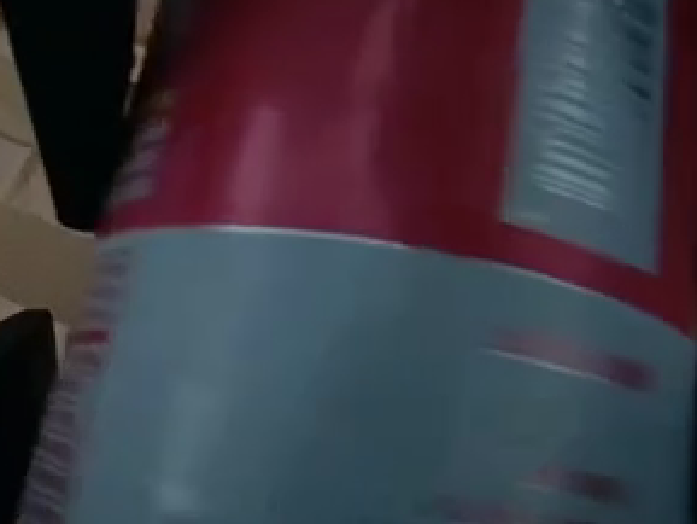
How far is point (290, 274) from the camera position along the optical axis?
0.197 feet

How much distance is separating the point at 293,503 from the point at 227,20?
42 mm

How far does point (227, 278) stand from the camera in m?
0.06

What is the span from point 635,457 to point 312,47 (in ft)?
0.14

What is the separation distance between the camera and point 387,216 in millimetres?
61

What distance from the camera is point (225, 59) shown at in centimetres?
6.9

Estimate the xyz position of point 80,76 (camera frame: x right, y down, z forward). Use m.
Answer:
(-0.025, -0.017, 0.071)

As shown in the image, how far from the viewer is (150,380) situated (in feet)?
0.20

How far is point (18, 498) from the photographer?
90 millimetres

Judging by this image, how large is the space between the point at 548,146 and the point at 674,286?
0.02 metres

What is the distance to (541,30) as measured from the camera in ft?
0.22

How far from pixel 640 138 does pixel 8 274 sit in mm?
104

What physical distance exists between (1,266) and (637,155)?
0.10 meters

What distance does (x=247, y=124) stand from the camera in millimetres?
65

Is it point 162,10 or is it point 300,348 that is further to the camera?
point 162,10

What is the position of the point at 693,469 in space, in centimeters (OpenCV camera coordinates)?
(3.1, 1.8, 7.3)

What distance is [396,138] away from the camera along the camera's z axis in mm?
62

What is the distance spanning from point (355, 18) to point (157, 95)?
0.072 ft

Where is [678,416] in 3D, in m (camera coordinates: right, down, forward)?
(0.028, 0.013, 0.070)
